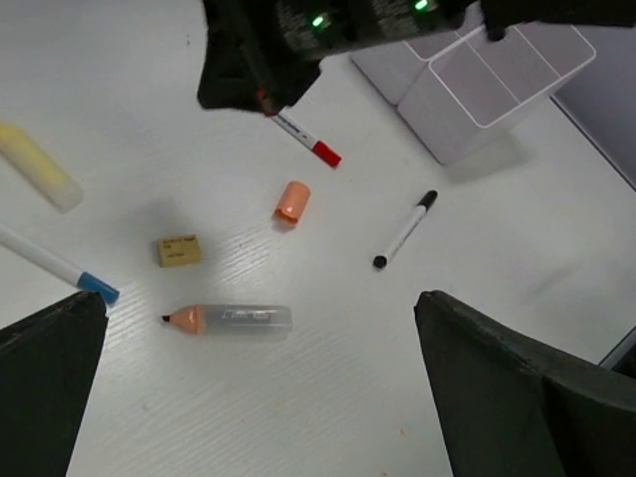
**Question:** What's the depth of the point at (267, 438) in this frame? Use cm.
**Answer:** ~38.3 cm

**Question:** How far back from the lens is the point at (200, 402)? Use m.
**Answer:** ~0.376 m

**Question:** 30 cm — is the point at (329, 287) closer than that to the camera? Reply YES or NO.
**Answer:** NO

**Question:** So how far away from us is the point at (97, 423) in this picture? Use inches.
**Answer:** ~13.5 in

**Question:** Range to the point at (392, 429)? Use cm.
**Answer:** ~42.6 cm

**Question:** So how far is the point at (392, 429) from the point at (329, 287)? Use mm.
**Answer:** ~127 mm

